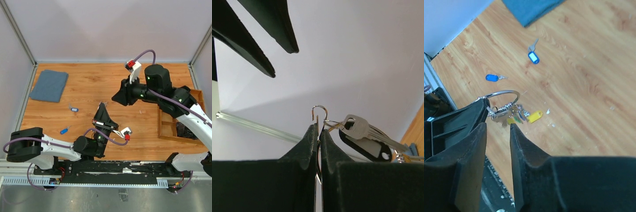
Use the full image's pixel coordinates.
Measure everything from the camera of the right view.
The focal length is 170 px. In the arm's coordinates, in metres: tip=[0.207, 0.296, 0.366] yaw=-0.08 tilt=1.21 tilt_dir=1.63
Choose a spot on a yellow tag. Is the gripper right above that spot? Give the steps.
Yellow tag: at (535, 116)
Where the gripper would land: (545, 150)
Gap right in the image ≈ -0.022 m
Gap up in the image ≈ 0.095 m
Image right, in the arm's axes = (cos(yaw), sin(yaw)) = (cos(-0.08), sin(-0.08)) = (0.997, -0.080)
Image up, in the arm's axes = (-sin(yaw), cos(yaw)) = (0.080, 0.997)
Move = gap right · image right + gap up · image up = -0.022 · (0.997, -0.080) + 0.095 · (0.080, 0.997) = (-0.014, 0.096) m
Target = tip + move = (0.207, 0.296) + (-0.014, 0.096) = (0.193, 0.392) m
Length of the move = √((-0.014)² + 0.096²) = 0.097 m
Lined up (within 0.02 m)? 0.097 ≥ 0.02, so no
